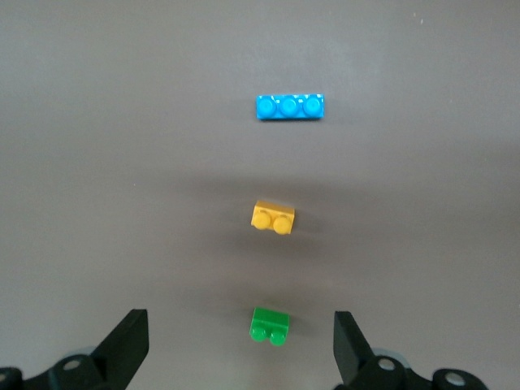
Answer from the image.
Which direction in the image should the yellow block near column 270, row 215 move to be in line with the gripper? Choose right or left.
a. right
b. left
b.
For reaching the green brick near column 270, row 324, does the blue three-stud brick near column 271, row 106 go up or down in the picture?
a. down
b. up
a.
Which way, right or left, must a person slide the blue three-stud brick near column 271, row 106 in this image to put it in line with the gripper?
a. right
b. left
b.
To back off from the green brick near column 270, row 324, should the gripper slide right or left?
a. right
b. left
b.
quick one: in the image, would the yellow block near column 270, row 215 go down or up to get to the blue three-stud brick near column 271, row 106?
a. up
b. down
a.
